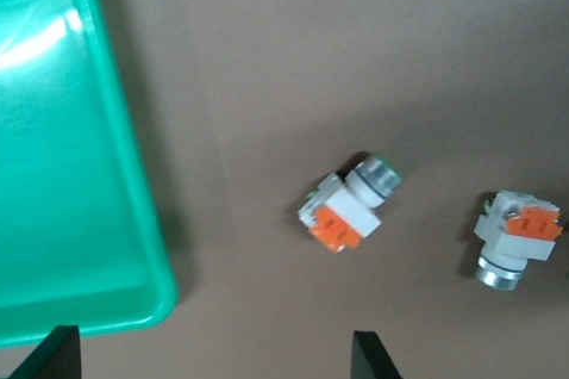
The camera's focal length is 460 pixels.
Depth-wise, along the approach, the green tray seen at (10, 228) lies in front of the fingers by 155 millimeters.
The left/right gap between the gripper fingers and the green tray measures 153 millimeters left.
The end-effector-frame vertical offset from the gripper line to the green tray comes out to 17 millimeters up.
